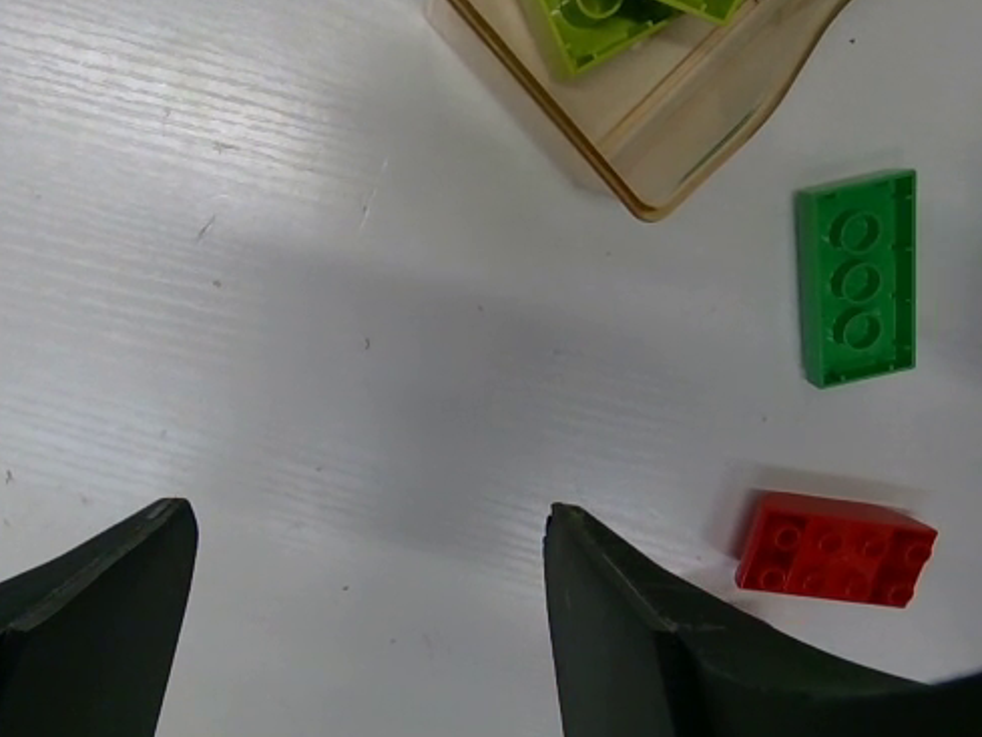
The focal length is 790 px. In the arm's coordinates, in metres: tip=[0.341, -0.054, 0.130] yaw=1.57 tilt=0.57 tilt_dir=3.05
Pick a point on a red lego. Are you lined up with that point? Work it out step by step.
Red lego: pixel (814, 547)
Going straight down, the gripper lands at: (352, 375)
Error right in the image: about 0.158 m
Error up in the image: about -0.058 m
Image right, in the arm's axes = (cos(yaw), sin(yaw)) = (cos(1.57), sin(1.57)) = (0.001, 1.000)
Image up, in the arm's axes = (-sin(yaw), cos(yaw)) = (-1.000, 0.001)
Move = error right * image right + error up * image up = 0.158 * (0.001, 1.000) + (-0.058) * (-1.000, 0.001) = (0.058, 0.158) m
Target = tip + move = (0.341, -0.054) + (0.058, 0.158) = (0.399, 0.104) m
Distance to move = sqrt(0.058^2 + 0.158^2) = 0.168 m
Lined up (within 0.02 m)? 0.168 >= 0.02, so no
